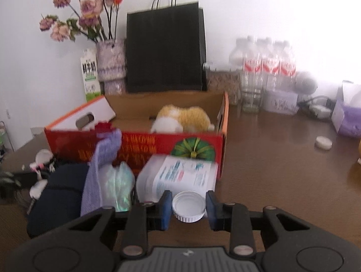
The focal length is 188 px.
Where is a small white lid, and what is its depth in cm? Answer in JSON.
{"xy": [323, 142], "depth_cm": 32.7}
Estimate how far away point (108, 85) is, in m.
0.618
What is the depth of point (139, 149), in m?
0.254
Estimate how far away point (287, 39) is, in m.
0.502
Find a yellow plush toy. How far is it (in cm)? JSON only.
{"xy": [183, 119], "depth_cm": 34.1}
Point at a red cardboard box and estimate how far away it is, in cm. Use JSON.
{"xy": [137, 145], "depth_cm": 25.0}
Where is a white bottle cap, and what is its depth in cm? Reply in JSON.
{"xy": [188, 205], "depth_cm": 12.9}
